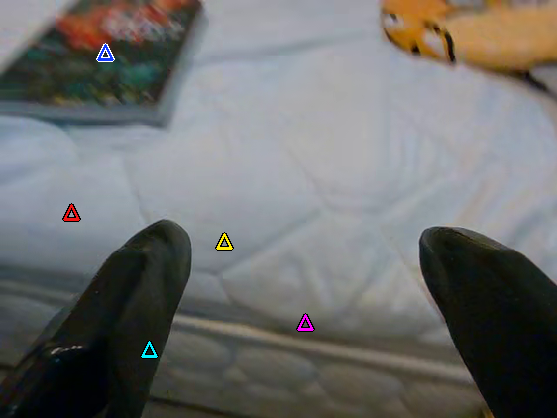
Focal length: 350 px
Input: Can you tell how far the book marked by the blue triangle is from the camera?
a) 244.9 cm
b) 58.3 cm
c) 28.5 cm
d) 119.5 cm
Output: c
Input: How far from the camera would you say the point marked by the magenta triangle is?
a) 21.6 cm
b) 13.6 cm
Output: a
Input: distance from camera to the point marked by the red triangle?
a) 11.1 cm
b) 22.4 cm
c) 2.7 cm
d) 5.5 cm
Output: b
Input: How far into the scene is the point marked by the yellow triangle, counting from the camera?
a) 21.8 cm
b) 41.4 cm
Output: a
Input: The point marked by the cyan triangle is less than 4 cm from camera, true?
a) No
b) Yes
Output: a
